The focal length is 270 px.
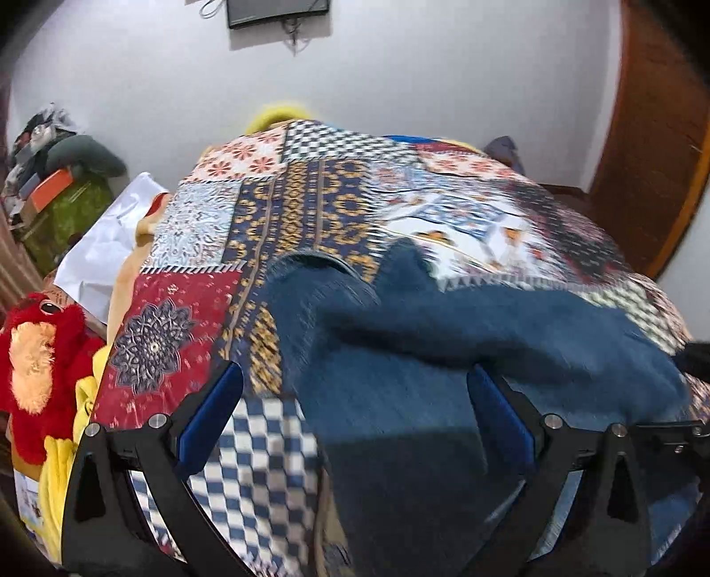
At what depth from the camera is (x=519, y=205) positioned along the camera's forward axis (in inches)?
12.88

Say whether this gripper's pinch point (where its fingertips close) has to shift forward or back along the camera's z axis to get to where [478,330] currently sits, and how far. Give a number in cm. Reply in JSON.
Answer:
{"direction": "back", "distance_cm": 3.2}

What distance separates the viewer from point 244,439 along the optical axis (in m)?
0.180

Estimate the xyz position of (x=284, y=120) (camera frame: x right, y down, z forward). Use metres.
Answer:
(-0.312, -0.724, 1.016)

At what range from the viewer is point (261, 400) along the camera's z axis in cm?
19.2

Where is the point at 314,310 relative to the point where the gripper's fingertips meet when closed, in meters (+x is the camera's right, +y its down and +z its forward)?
(-0.021, -0.022, 0.008)

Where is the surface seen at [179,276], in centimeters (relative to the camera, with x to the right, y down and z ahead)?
(-21.7, -1.2, 28.8)

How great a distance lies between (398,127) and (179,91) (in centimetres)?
105.9

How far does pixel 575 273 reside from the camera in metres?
0.252

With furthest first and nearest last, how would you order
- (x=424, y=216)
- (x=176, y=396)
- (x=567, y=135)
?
(x=567, y=135), (x=424, y=216), (x=176, y=396)

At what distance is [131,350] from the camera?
217mm

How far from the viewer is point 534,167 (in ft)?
4.573

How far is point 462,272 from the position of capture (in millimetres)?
217

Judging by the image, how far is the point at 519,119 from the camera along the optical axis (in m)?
1.129

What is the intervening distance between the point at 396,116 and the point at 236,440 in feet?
4.399

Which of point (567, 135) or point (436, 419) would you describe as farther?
point (567, 135)

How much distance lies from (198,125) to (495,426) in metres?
1.393

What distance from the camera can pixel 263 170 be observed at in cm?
39.1

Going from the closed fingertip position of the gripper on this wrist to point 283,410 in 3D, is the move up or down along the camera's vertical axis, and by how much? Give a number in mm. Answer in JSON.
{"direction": "down", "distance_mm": 61}

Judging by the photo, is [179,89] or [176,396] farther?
[179,89]

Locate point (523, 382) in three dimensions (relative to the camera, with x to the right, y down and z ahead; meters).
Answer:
(0.073, 0.042, 0.097)

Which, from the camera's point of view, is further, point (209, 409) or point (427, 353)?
point (427, 353)

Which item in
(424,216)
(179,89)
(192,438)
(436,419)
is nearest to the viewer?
(192,438)

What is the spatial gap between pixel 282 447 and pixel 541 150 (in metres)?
1.942

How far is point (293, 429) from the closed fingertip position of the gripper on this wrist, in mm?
101

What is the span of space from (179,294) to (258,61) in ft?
3.611
